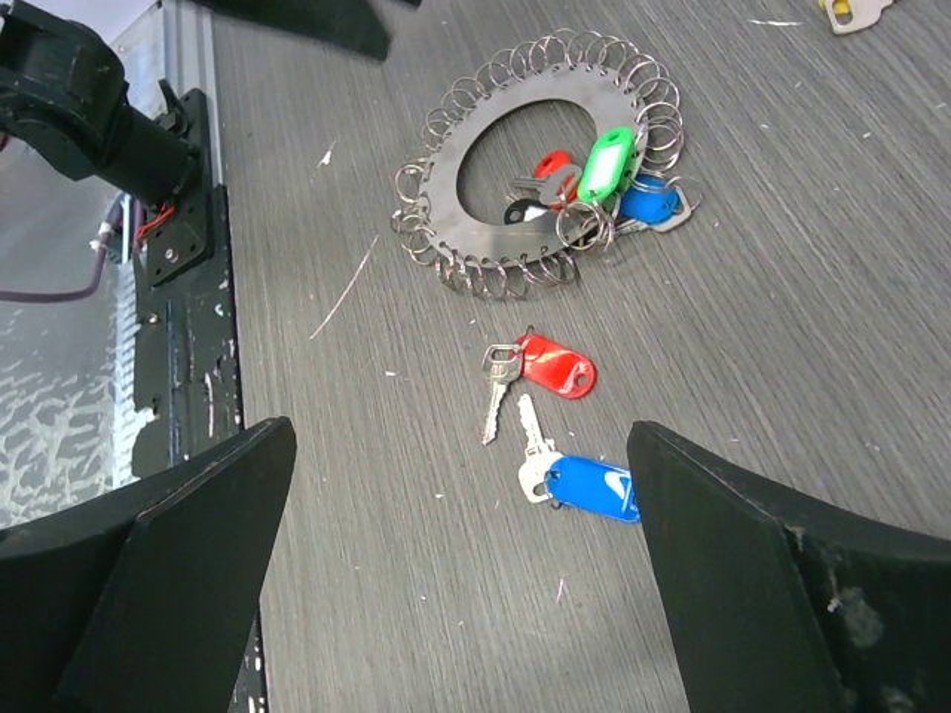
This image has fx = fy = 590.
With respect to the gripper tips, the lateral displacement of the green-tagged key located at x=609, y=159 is 73 millimeters right.
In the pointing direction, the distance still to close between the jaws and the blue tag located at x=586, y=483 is 43 millimeters.
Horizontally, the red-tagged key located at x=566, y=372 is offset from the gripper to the right.
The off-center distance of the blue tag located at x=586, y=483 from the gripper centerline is 55 millimeters right.
